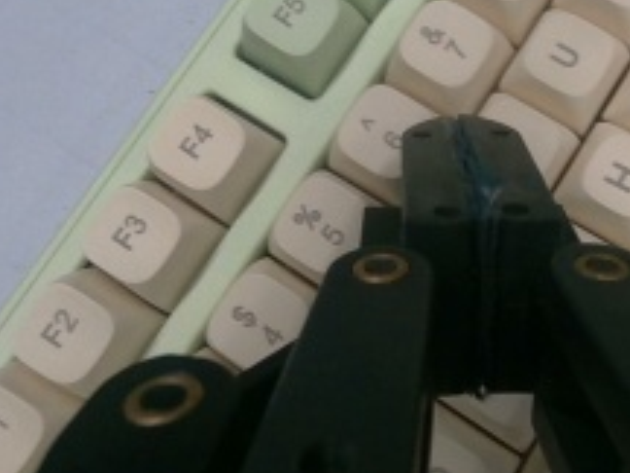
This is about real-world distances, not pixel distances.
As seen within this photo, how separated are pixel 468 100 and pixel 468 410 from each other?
0.052 metres

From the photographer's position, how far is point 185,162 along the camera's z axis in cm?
11.2

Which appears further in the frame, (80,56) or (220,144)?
(80,56)

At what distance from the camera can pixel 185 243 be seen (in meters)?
0.113

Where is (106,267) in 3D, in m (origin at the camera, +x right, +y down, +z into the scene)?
(-0.034, 0.005, 0.112)

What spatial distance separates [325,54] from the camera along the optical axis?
11.4 centimetres

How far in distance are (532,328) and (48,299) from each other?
0.079 metres

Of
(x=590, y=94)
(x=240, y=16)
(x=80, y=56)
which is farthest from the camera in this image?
(x=80, y=56)

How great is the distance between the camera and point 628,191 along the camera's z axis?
95 millimetres

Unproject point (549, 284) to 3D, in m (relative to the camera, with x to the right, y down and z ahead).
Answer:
(0.027, 0.006, 0.069)

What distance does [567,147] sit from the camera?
102mm

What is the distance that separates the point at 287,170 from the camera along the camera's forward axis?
4.57 inches

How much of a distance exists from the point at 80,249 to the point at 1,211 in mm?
70

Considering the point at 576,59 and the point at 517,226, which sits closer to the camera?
the point at 517,226

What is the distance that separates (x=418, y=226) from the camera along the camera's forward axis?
7.7 cm

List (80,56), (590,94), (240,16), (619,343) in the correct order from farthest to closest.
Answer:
(80,56)
(240,16)
(590,94)
(619,343)

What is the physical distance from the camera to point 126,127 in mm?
167

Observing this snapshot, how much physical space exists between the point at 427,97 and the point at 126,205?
0.054 metres

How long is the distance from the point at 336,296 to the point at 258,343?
3.9cm

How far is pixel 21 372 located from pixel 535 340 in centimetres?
8.4

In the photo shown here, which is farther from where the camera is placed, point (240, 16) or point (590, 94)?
point (240, 16)

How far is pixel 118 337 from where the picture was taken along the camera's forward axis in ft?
0.369

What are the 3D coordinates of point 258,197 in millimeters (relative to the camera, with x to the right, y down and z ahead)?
(-10, -7, 117)
